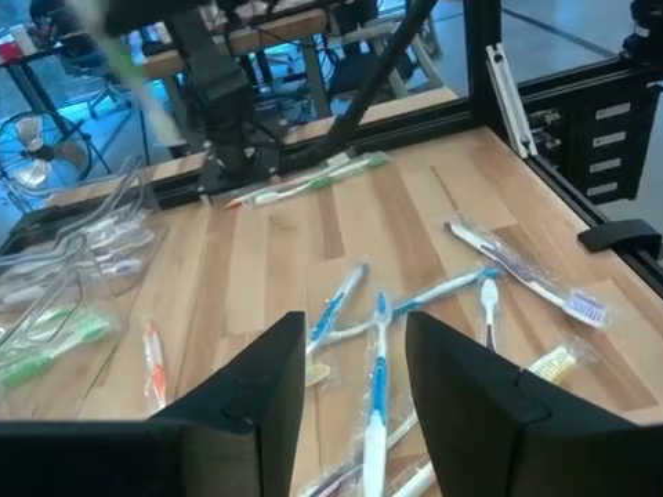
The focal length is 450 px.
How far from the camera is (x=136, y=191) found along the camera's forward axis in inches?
22.00

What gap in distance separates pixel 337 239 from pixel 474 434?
0.435m

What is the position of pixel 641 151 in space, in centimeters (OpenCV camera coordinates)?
(45.7, -14.3, 66.4)

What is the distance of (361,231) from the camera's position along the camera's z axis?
50.6 cm

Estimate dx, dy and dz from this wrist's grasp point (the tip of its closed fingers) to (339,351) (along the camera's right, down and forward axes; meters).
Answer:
(-0.002, 0.066, 0.265)

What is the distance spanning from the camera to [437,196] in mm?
524

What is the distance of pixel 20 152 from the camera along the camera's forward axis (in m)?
2.878

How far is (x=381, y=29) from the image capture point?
2.155m

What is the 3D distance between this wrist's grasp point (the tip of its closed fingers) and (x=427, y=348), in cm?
2.3

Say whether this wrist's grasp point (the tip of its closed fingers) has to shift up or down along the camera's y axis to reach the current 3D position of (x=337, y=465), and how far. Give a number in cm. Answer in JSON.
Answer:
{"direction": "down", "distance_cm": 12.5}

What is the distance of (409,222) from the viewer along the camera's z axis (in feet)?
1.628

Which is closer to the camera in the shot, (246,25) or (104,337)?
(104,337)

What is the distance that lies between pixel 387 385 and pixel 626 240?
249mm

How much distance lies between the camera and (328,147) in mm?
641

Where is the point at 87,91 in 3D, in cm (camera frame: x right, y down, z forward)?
(-210.0, -134.9, 378.8)

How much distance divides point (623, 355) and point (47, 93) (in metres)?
4.562

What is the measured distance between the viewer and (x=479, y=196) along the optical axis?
1.652ft

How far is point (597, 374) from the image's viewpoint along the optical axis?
305 millimetres

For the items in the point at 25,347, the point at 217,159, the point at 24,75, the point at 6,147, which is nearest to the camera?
the point at 25,347

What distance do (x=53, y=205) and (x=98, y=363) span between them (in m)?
0.466

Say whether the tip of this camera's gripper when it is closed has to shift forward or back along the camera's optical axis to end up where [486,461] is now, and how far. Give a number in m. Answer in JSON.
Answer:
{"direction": "back", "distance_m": 0.042}

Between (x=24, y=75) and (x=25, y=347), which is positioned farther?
(x=24, y=75)

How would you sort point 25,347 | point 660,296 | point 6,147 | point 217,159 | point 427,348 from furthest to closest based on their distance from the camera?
point 6,147, point 217,159, point 25,347, point 660,296, point 427,348

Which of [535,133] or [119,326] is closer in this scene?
[119,326]

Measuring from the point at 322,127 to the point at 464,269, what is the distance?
44.2cm

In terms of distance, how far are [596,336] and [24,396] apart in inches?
19.78

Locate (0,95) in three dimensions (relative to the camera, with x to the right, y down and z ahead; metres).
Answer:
(-3.030, -1.398, 3.999)
